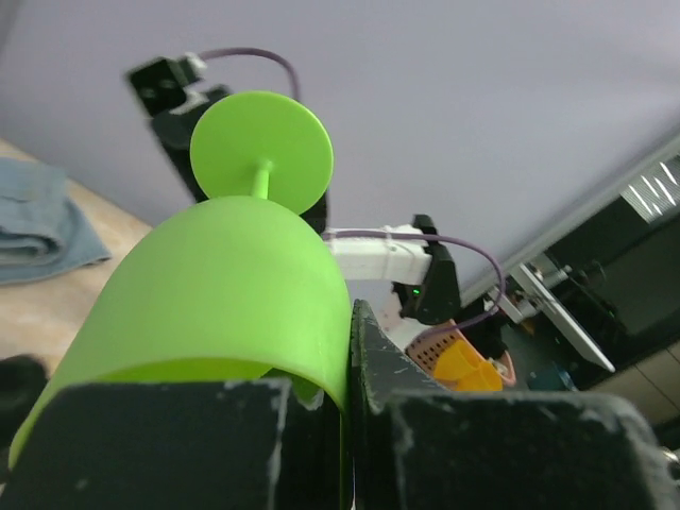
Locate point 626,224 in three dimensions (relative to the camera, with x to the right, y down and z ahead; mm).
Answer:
(656, -72, 960)

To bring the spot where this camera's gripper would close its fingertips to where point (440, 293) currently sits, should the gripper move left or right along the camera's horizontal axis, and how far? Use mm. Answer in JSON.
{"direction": "right", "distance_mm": 117}

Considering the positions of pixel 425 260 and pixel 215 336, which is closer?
pixel 215 336

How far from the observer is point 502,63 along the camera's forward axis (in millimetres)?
718

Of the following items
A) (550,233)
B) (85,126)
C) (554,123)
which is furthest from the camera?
(550,233)

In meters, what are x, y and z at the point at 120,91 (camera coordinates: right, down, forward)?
(-0.385, -0.281, 0.704)

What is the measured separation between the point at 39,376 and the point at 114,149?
1.637 ft

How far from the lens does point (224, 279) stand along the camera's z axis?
0.094 meters

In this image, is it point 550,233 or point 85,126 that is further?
point 550,233

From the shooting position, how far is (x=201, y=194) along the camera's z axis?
0.311 metres

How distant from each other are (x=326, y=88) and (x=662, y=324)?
2.813 meters

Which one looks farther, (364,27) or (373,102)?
(373,102)

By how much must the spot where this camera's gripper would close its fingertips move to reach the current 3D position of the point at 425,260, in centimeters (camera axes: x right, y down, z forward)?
(9.4, -1.3, 34.5)

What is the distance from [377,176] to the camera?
0.834 m

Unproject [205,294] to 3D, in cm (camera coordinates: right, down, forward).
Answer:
(-3.0, 0.8, 8.9)

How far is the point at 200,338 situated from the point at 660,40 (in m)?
0.930

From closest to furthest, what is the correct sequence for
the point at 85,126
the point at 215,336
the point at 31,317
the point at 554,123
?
the point at 215,336
the point at 31,317
the point at 85,126
the point at 554,123

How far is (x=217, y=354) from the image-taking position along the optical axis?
0.251ft

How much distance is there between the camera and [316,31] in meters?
0.675

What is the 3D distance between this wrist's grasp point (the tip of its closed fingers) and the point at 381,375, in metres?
0.069

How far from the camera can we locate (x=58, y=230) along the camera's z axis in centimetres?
64.0

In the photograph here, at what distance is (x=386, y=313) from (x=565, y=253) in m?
0.613

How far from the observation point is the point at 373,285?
100.3cm

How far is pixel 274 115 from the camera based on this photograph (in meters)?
0.201

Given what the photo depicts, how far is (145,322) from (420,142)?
30.38 inches

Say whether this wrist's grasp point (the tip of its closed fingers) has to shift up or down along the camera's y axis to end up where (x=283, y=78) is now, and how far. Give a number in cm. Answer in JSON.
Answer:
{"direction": "up", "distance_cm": 32.4}

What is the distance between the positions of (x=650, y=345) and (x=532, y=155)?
7.960 ft
